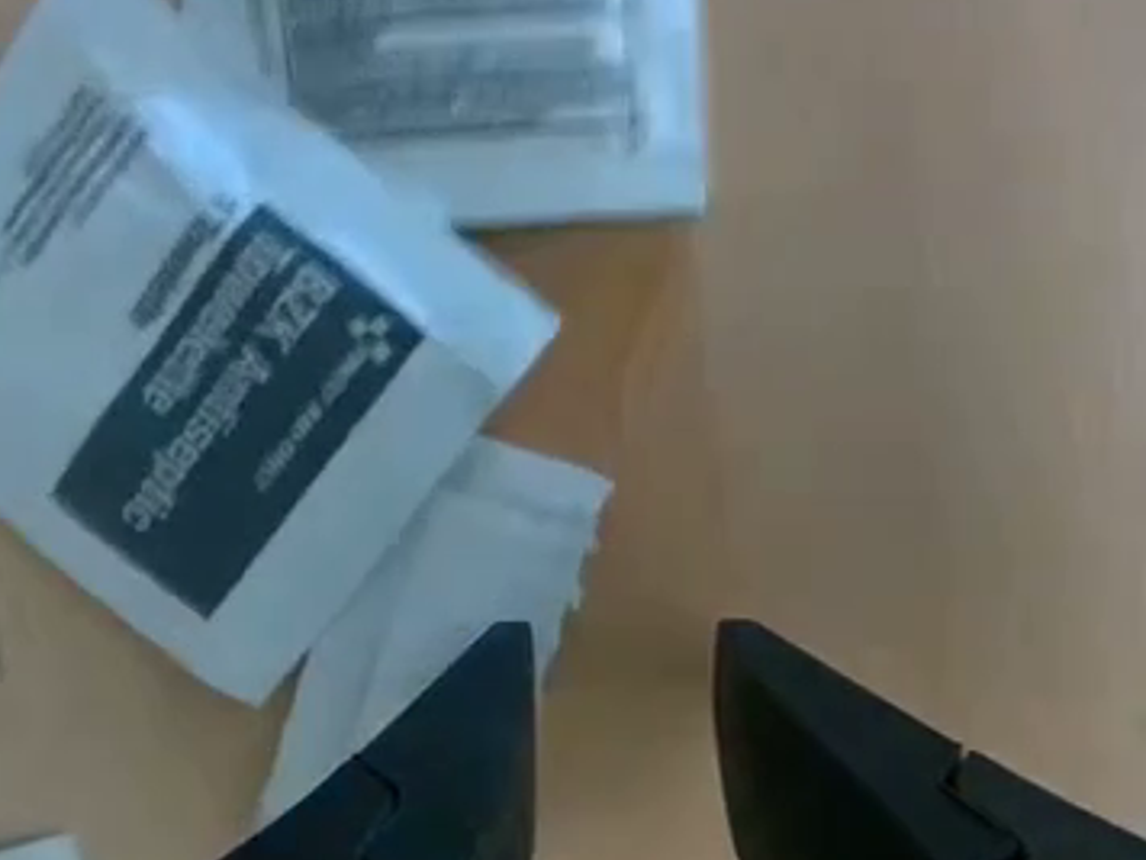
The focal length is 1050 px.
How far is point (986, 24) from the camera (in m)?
0.104
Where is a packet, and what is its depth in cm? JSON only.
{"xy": [484, 49], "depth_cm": 10.2}
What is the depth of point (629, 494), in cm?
10.9
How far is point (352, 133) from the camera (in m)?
0.102
